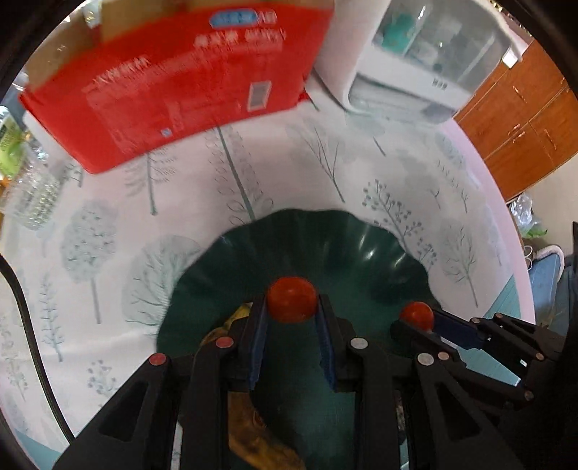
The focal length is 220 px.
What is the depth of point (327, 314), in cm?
9.9
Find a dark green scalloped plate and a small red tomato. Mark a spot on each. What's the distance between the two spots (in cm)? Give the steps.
Dark green scalloped plate: pixel (325, 246), depth ≈ 17.4 cm
Small red tomato: pixel (292, 299), depth ≈ 11.0 cm
Gap in the image plane ≈ 3.8 cm
Depth gap = 17.4 − 11.0 = 6.4 cm
Straight-line distance = √(gap in the image plane² + depth gap²) = √(3.8² + 6.4²) = 7.4 cm
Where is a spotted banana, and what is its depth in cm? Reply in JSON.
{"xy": [253, 434], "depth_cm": 10.3}
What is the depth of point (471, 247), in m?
0.23
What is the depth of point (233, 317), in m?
0.15
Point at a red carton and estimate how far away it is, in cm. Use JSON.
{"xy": [181, 83], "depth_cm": 13.0}
